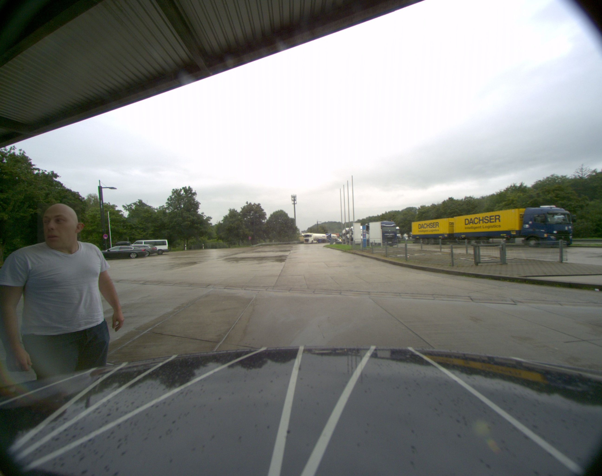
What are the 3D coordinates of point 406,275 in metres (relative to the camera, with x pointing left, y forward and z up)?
(-4.39, 8.92, -1.46)

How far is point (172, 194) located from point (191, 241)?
18.2m

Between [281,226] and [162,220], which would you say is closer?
[162,220]

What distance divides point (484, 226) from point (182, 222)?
47357 millimetres

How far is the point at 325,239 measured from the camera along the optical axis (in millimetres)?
79816

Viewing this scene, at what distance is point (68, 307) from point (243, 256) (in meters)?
20.2

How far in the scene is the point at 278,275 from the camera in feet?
31.1

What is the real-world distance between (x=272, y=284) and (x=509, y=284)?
24.8 feet

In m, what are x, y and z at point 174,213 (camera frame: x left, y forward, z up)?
(25.14, 41.75, 5.38)

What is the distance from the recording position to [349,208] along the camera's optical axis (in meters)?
31.6

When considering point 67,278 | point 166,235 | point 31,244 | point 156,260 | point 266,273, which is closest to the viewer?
point 31,244

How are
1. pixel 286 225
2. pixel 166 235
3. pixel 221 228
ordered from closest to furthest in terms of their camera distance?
pixel 166 235
pixel 221 228
pixel 286 225

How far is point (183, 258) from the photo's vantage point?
70.3 ft

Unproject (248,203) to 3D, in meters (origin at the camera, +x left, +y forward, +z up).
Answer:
(15.82, 62.02, 10.95)

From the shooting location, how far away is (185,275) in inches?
412

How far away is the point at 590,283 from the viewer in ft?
19.3

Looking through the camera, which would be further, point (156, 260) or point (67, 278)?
point (156, 260)

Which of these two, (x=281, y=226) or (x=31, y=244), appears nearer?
(x=31, y=244)

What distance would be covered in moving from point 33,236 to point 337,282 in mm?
7324

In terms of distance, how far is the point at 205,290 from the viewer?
719 cm

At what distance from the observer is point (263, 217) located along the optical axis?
59460 millimetres

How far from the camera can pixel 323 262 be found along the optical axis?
14.4 metres

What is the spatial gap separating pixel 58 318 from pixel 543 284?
31.8ft
